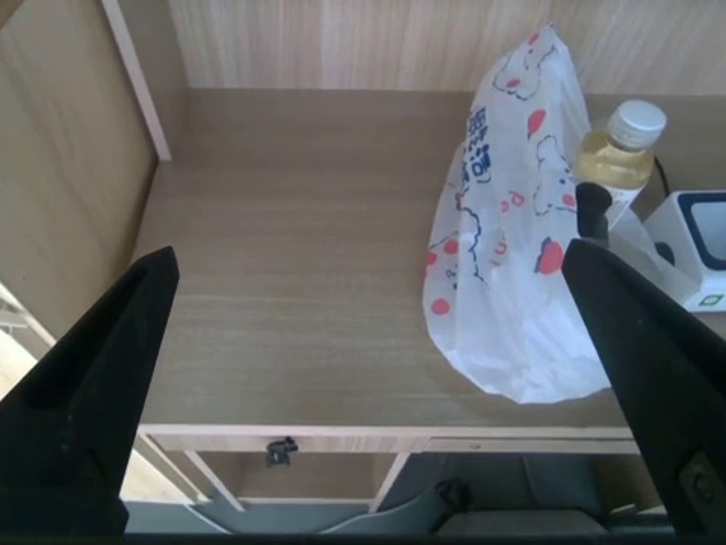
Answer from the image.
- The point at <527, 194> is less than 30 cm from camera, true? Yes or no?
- No
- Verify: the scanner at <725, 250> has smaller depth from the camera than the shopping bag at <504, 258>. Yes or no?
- No
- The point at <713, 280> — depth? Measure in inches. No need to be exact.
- 20 in
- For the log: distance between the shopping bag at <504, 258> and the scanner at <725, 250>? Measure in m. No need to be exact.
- 0.24 m
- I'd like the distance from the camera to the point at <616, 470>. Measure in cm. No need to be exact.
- 107 cm
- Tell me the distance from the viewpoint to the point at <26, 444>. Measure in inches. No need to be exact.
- 3 in
